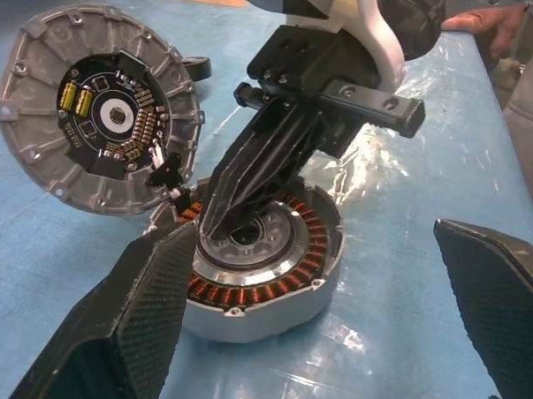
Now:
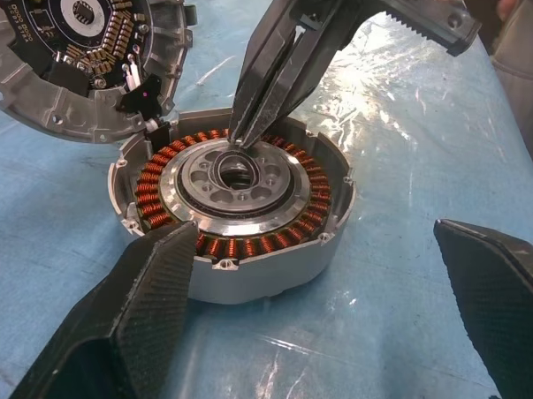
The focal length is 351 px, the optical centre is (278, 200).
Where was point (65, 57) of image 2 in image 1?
[105, 152]
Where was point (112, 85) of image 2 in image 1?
[142, 165]
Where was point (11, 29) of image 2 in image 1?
[66, 142]
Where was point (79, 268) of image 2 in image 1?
hidden
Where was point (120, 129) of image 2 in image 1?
[150, 200]
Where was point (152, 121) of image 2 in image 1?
[175, 190]
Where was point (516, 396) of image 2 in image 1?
on the gripper
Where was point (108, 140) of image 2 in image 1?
[140, 211]
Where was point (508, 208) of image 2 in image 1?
hidden
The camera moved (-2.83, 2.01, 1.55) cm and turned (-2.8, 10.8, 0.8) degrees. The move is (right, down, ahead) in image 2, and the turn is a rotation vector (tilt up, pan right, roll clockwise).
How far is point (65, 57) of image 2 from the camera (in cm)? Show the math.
In image 1: (105, 152)
Lens distortion: small
With the camera's turn undone = (105, 152) rotated by (2.8, -10.8, -0.8) degrees = (10, 130)
Shift in y = 130 − 57 = 73 px
Pixels from centre = 130 − 200 = -70 px
Depth = (focal length × move down − pixels from centre × move ahead) / shift = (351 × 2.01 − (-70) × 1.55) / 73 = (705.51 − (-108.5)) / 73 = 814.01 / 73 = 11.2 cm
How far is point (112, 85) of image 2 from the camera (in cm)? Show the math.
In image 1: (142, 165)
Lens distortion: small
With the camera's turn undone = (142, 165) rotated by (2.8, -10.8, -0.8) degrees = (57, 146)
Shift in y = 146 − 85 = 61 px
Pixels from centre = 146 − 200 = -54 px
Depth = (focal length × move down − pixels from centre × move ahead) / shift = (351 × 2.01 − (-54) × 1.55) / 61 = (705.51 − (-83.7)) / 61 = 789.21 / 61 = 12.9 cm
